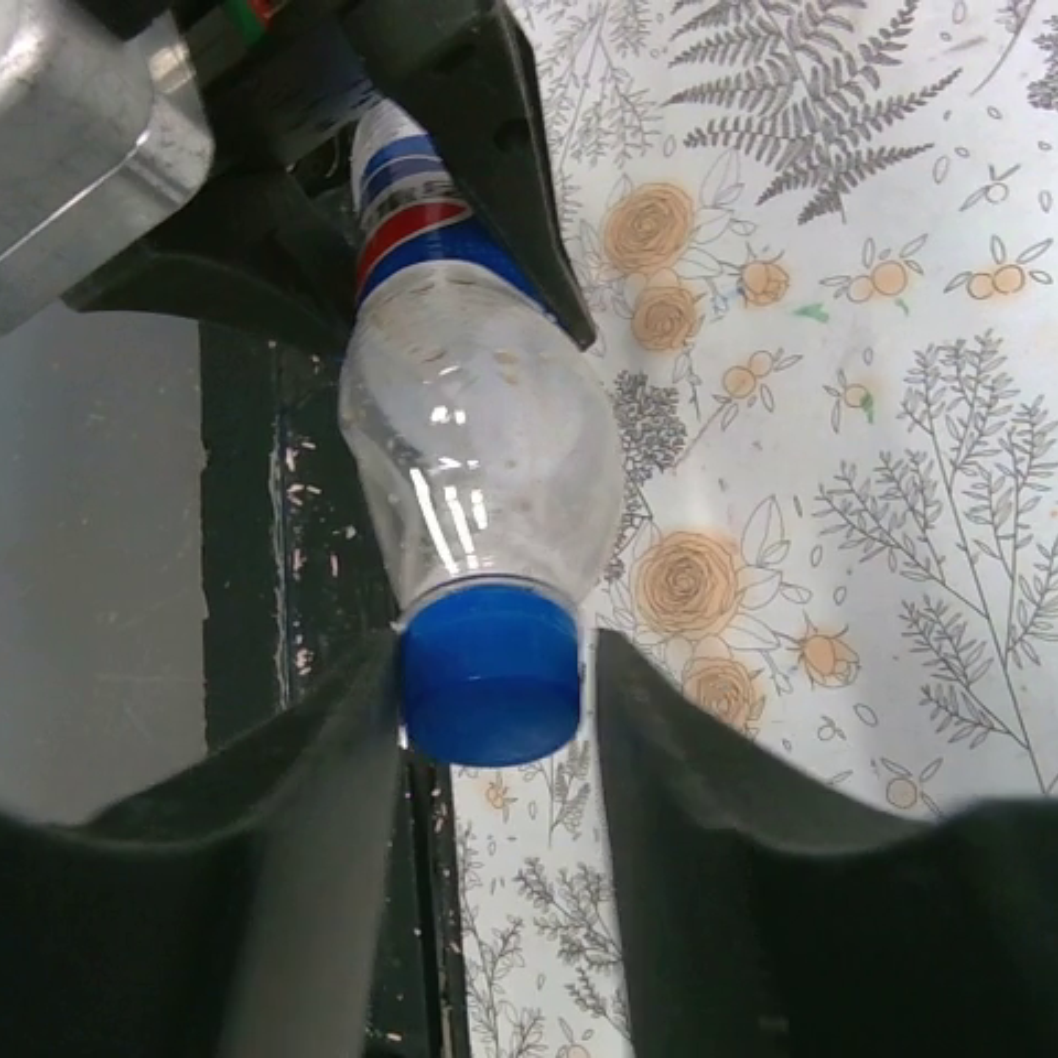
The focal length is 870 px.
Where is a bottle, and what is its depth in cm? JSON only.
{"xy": [479, 430], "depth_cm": 15.5}
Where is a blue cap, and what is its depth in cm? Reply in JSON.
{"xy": [490, 651], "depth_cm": 13.4}
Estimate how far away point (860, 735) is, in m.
0.279
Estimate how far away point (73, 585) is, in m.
0.500
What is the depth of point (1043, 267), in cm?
27.6
